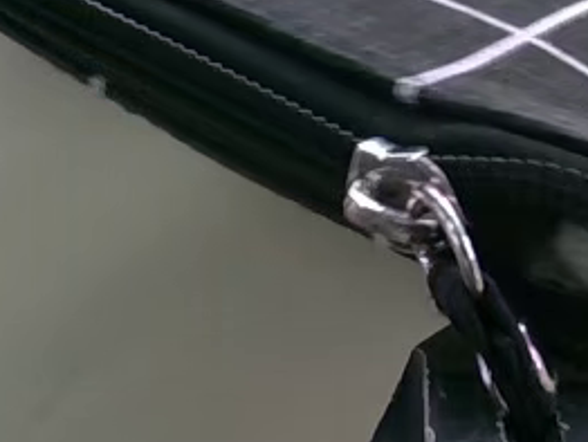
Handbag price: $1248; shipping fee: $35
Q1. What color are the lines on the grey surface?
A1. White

Q2. which of the spot at (x=506, y=299) and the spot at (x=483, y=30) does the camera see from farther away
A2. The spot at (x=483, y=30)

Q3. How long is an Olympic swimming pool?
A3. An Olympic swimming pool is 50 meters long.

Q4. Which of these two is further from the camera: the spot at (x=548, y=81), the black zipper pull strap at pixel (x=492, y=321)?
A4. The spot at (x=548, y=81)

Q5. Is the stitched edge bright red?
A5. No, it's black

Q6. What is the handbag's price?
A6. $1248

Q7. Identify the one closer to the camera: the spot at (x=108, y=10) or the zipper slider at pixel (x=391, y=194).
A7. The zipper slider at pixel (x=391, y=194)

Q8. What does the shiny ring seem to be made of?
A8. Metal

